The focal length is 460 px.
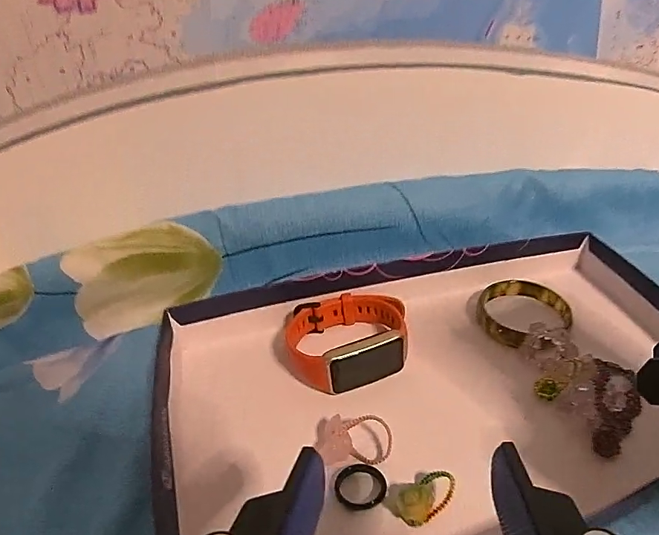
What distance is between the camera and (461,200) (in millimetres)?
355

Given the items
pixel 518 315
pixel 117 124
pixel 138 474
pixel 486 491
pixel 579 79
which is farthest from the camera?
pixel 579 79

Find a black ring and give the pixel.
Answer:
(359, 487)

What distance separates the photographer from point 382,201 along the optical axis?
1.135 ft

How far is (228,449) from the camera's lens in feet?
0.66

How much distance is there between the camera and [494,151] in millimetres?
365

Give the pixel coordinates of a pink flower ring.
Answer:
(354, 449)

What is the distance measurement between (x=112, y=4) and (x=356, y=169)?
0.740 feet

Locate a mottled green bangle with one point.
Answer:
[523, 307]

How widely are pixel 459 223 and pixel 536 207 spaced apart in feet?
0.26

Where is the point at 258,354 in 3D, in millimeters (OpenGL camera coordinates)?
(-41, -49, -257)

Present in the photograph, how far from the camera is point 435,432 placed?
200 millimetres

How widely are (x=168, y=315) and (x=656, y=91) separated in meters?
0.48

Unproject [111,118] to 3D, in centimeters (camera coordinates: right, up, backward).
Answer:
(-15.7, 10.9, -28.8)

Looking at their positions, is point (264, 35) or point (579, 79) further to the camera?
point (579, 79)

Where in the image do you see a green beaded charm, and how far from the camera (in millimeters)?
(421, 501), 162 millimeters

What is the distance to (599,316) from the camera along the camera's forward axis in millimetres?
264

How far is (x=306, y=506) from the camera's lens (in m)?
0.09

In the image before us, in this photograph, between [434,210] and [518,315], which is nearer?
[518,315]

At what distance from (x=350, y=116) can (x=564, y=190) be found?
0.668ft

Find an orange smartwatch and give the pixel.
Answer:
(347, 345)

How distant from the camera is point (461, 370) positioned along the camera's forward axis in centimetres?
23.3
